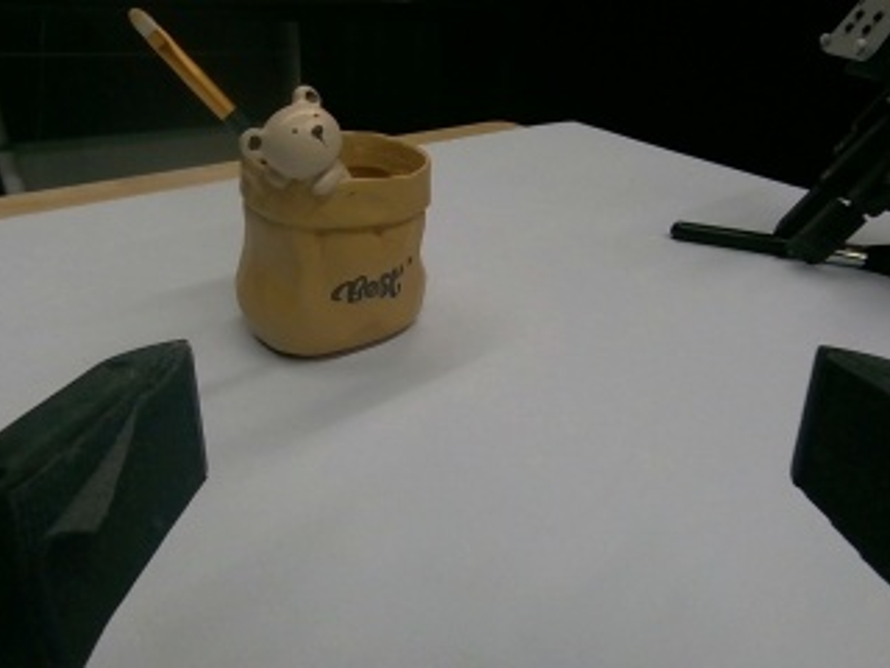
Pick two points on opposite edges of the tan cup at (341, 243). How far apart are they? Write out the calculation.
Real span ~ 7.0 cm
Edges: (247, 240), (419, 246)
Span in pixels = sqrt((419 - 247)**2 + (246 - 240)**2) = 172 px
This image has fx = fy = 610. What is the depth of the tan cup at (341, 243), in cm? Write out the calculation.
Distance from the camera = focal length * real span / span in pixels = 610 * 7.0 / 172 = 24.8 cm
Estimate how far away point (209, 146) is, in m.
1.716
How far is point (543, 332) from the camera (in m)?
0.295
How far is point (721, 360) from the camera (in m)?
0.286
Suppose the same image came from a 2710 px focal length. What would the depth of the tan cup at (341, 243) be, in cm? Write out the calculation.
Distance from the camera = focal length * real span / span in pixels = 2710 * 7.0 / 172 = 110.3 cm
